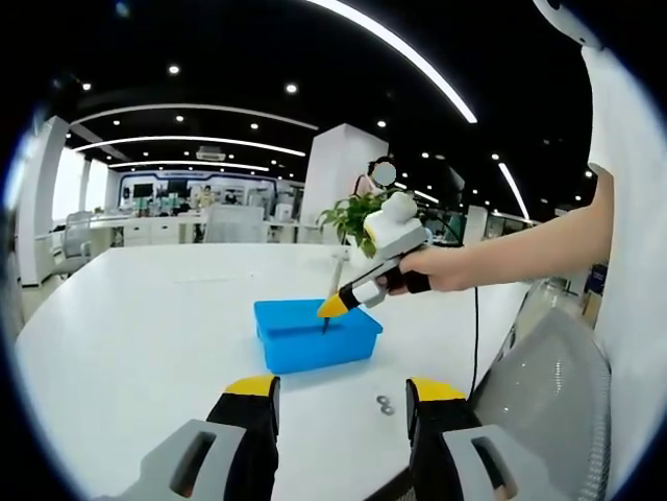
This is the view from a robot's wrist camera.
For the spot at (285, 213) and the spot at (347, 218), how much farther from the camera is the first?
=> 257.1 cm
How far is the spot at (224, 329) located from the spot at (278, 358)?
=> 14.7 cm
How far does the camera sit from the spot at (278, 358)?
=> 24.0 cm
